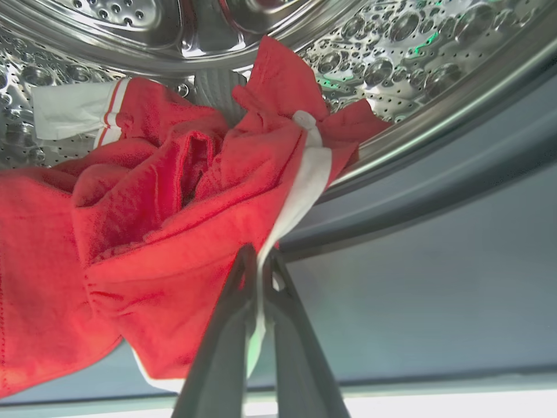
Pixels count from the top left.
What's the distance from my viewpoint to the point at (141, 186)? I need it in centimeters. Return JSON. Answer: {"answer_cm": 13.1}
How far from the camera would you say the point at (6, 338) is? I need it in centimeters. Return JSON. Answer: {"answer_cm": 9.3}
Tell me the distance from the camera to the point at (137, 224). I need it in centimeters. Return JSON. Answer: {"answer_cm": 12.6}
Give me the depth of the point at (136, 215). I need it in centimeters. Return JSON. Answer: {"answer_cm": 12.7}
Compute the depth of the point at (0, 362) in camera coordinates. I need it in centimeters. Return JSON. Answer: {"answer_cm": 8.9}
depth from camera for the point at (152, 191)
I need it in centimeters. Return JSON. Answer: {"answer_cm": 13.4}
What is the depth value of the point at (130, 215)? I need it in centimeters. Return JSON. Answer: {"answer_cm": 12.5}
